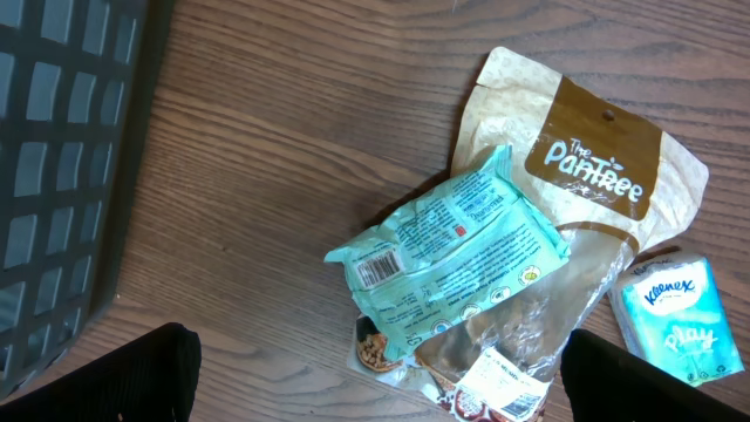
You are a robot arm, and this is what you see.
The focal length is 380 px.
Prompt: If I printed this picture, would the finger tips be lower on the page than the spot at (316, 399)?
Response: No.

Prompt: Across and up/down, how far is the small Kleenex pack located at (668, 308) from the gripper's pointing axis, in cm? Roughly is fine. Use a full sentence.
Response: Move the gripper 17 cm to the right and 8 cm down.

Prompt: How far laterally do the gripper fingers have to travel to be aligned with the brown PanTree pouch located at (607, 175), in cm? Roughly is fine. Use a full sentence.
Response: The lateral shift required before the jaws line up with the brown PanTree pouch located at (607, 175) is 13 cm to the right.

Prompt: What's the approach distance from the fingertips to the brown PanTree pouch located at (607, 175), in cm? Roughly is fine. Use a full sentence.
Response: Along where the gripper points, the separation between its tips and the brown PanTree pouch located at (607, 175) is 12 cm.

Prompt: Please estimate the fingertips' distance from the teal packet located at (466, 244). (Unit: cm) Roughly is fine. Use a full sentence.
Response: The gap between the jaw tips and the teal packet located at (466, 244) is about 13 cm.

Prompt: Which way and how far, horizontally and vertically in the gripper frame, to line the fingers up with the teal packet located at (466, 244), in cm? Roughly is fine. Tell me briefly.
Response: It's 5 cm to the right and 4 cm down.

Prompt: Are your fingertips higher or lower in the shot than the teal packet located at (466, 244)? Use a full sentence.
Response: The fingertips are lower in the shot.

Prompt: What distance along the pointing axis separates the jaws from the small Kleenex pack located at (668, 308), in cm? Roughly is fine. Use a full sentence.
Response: The gripper's remaining advance to be level with the small Kleenex pack located at (668, 308) is 10 cm.

